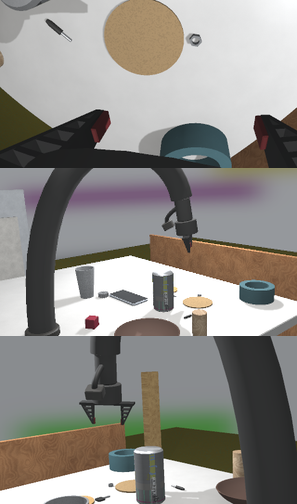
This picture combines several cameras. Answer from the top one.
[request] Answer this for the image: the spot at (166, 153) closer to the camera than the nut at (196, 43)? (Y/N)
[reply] N
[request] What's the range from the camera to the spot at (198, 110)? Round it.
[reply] approx. 12 inches
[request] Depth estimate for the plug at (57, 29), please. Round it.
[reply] approx. 10 inches
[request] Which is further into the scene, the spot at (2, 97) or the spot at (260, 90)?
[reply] the spot at (2, 97)
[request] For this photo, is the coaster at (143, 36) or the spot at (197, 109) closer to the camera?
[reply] the coaster at (143, 36)
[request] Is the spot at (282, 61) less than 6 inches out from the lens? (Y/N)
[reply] N
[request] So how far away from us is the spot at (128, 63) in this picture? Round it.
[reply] approx. 11 inches
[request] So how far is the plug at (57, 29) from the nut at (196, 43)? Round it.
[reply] approx. 7 inches
